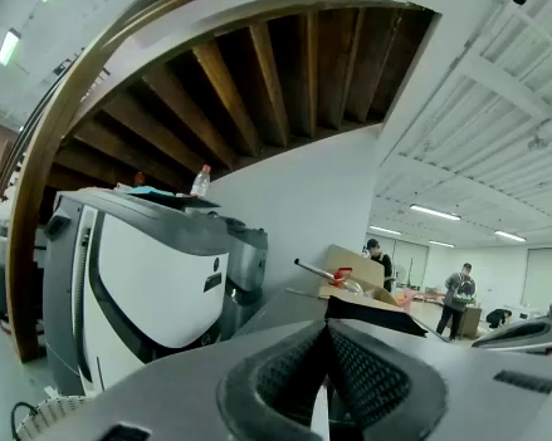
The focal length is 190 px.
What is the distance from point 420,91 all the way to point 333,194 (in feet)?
3.910

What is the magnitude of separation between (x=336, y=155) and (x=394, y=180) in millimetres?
1706

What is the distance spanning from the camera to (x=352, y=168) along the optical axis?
5.643 feet

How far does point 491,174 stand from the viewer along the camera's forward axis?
151.9 cm

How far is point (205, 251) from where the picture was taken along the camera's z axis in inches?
24.67

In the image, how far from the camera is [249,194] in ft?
5.993

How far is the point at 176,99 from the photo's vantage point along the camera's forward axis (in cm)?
100.8

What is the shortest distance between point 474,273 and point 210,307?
626.1 centimetres

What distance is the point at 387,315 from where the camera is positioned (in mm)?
595

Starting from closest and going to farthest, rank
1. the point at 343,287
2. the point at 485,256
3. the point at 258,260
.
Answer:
the point at 343,287 < the point at 258,260 < the point at 485,256

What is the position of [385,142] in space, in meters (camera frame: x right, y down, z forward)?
(1.186, -0.906, 1.812)

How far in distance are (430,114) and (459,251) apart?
15.683ft

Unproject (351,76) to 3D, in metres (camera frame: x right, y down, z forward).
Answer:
(0.496, -1.087, 1.139)

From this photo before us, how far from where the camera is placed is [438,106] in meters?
1.147

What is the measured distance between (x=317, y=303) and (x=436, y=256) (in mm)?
5404

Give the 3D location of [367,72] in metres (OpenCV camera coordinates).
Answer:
(0.625, -1.146, 1.117)

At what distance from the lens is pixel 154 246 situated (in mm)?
493

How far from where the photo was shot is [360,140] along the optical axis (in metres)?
1.728

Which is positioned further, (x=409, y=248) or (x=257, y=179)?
(x=409, y=248)

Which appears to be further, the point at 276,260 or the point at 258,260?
the point at 276,260

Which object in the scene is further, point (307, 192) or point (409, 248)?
point (409, 248)

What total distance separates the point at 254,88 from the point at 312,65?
391mm

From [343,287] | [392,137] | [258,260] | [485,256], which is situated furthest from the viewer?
[485,256]
